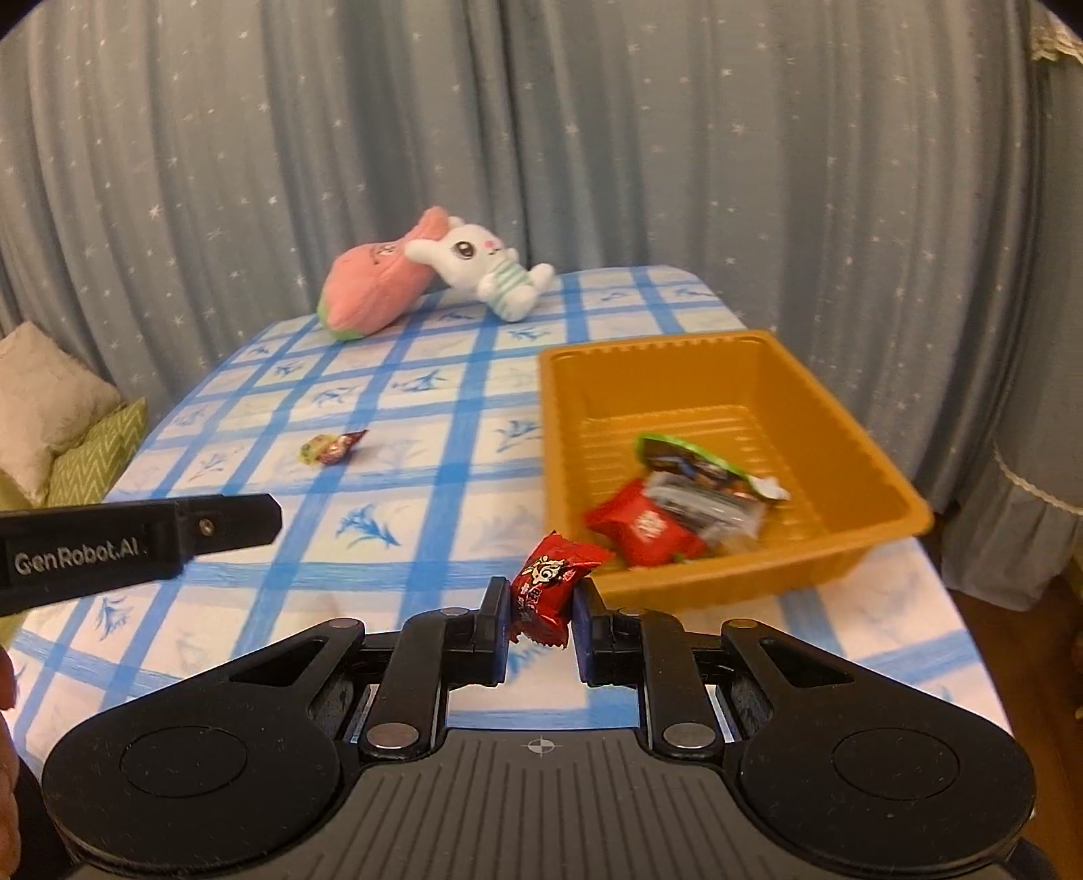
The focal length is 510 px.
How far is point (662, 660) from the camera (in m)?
0.076
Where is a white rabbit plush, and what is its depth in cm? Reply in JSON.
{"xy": [468, 258], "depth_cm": 59.0}
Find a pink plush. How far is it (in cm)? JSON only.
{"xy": [370, 286], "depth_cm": 62.0}
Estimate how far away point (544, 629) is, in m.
0.126
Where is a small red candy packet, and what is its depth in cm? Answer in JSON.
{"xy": [558, 563], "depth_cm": 13.4}
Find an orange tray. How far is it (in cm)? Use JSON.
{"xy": [735, 395], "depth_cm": 42.9}
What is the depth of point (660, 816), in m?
0.043
